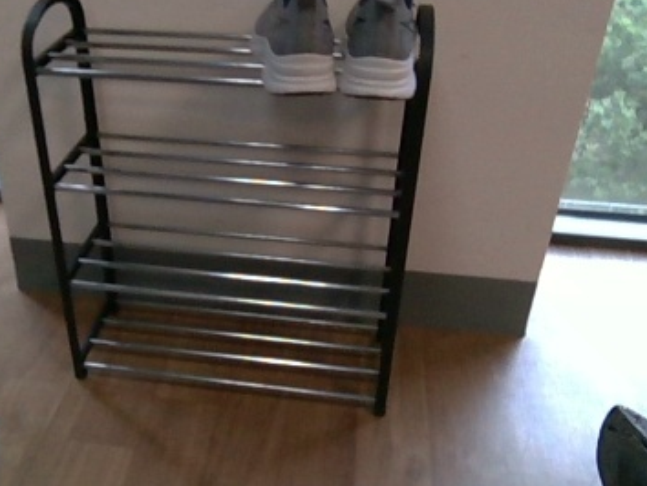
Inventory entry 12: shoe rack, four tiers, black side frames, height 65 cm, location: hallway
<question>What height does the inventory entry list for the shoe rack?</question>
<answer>The shoe rack's listed height is 65 cm.</answer>
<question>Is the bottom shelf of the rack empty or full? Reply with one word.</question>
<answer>Empty</answer>
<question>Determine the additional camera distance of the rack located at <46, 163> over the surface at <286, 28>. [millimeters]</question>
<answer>184 mm</answer>
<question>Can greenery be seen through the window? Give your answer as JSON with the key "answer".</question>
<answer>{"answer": "yes"}</answer>
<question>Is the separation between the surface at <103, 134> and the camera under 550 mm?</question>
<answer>no</answer>
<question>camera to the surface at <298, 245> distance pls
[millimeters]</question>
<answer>1222 mm</answer>
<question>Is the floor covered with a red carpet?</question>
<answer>No, it isn't.</answer>
